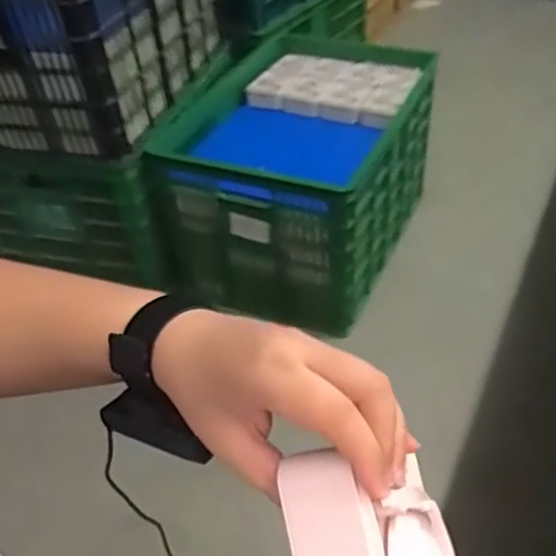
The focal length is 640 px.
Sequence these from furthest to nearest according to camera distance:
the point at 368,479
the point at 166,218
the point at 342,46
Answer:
the point at 342,46
the point at 166,218
the point at 368,479

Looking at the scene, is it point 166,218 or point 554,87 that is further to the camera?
point 554,87

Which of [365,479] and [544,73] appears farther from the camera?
[544,73]

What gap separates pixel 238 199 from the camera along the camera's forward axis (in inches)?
52.37

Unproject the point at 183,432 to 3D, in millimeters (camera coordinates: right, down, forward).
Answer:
(-55, 91, 372)

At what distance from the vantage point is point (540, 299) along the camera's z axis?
1.748m

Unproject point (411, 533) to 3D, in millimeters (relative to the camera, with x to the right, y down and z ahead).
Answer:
(68, 130, 315)

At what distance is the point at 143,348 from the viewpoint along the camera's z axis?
1.138 ft

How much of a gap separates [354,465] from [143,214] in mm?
1152

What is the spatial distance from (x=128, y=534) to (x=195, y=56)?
109.3 cm

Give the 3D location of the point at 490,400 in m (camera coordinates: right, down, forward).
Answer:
(0.626, 0.361, 1.830)

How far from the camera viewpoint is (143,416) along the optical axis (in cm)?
37.6

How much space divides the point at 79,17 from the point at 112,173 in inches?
11.14

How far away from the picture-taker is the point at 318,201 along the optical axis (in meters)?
1.236

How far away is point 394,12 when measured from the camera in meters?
2.582

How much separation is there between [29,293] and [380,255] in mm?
1226

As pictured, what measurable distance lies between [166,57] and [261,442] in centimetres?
123.1

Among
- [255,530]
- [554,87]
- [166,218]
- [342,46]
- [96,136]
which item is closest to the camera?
[255,530]

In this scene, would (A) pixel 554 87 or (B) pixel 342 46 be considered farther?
(A) pixel 554 87

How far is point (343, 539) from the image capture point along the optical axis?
0.291m

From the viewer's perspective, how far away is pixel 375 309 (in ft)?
5.507

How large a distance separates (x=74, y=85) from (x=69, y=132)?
4.06 inches

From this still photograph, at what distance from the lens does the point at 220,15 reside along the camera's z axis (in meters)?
1.660
